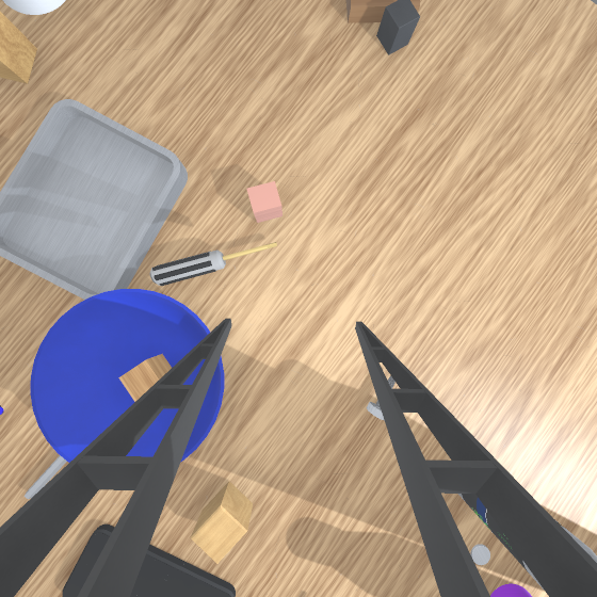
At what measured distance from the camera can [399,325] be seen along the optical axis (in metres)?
0.24

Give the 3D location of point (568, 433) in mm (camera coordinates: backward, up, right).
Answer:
(-247, -144, 288)

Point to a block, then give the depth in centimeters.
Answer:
[265,202], 21.7 centimeters

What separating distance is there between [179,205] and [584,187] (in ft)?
1.45

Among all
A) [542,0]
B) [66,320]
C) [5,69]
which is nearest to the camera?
[66,320]

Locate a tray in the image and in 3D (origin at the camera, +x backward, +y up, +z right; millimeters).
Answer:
(86,200), at (-234, 98, -214)

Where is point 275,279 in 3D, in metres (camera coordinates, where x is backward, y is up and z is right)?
(-0.241, 0.019, -0.024)

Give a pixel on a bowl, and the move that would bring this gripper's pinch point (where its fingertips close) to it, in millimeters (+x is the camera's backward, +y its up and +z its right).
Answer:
(102,354), offset (-73, -38, -188)

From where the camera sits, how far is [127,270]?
0.22 meters

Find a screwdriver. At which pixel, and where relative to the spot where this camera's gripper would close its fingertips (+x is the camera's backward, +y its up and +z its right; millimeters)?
[196, 265], offset (-66, 47, -93)

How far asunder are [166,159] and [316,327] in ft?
0.75

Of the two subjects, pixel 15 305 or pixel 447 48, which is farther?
pixel 447 48

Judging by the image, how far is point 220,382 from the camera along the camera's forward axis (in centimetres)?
20.2

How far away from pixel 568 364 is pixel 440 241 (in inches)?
7.51

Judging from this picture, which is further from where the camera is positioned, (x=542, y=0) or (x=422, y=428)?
(x=542, y=0)

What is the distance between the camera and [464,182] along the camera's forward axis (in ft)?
0.83

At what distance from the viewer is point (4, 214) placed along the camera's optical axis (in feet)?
0.74

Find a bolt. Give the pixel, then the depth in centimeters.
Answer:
[375,407], 22.4 centimeters

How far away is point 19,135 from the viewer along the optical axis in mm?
237

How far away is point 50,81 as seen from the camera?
0.24 metres

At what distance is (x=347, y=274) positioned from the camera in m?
0.24

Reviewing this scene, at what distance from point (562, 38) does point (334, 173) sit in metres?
0.30
